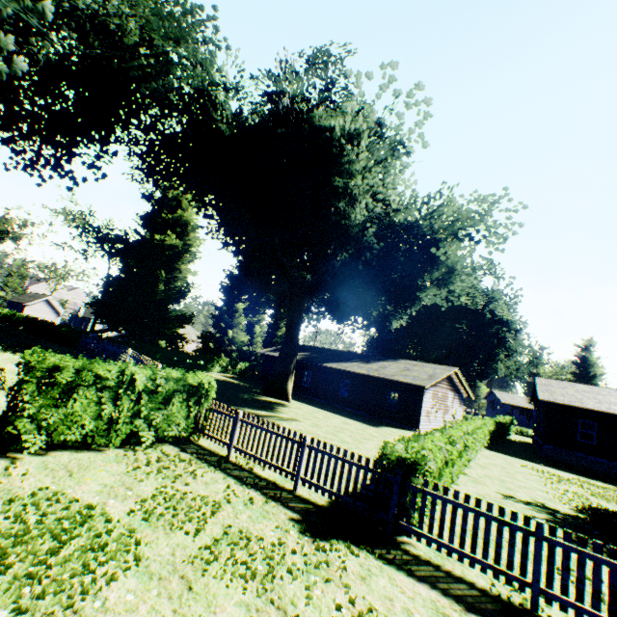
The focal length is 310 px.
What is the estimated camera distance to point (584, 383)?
78.1m

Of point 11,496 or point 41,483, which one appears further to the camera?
point 41,483

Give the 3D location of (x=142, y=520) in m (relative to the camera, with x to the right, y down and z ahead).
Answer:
(-2.87, 3.66, 5.33)

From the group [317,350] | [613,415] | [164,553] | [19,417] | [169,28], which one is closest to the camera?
[164,553]

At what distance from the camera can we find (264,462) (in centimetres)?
870

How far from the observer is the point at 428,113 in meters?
21.5

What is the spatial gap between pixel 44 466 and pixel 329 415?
18527mm

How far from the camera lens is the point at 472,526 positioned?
5.95 metres

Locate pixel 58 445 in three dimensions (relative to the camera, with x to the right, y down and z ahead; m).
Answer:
(-6.15, 3.38, 7.59)

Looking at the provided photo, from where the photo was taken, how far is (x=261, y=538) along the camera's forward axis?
18.1 feet

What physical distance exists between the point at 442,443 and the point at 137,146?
21.6 metres

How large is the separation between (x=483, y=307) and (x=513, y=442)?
1606cm

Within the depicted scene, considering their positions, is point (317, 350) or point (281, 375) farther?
point (317, 350)

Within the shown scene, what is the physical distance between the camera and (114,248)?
3981 cm

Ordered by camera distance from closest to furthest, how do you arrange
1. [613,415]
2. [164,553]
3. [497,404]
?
1. [164,553]
2. [613,415]
3. [497,404]

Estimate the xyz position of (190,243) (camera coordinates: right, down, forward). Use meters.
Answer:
(-15.72, -8.66, 41.06)

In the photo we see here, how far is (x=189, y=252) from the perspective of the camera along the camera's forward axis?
40.9 m

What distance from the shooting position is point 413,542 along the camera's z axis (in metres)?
6.63

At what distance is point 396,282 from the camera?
25.9 meters

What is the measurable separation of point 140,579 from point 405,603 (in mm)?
3864

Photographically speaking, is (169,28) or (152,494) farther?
(169,28)

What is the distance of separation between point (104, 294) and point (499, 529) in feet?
140

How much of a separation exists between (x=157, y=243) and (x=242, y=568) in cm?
4043
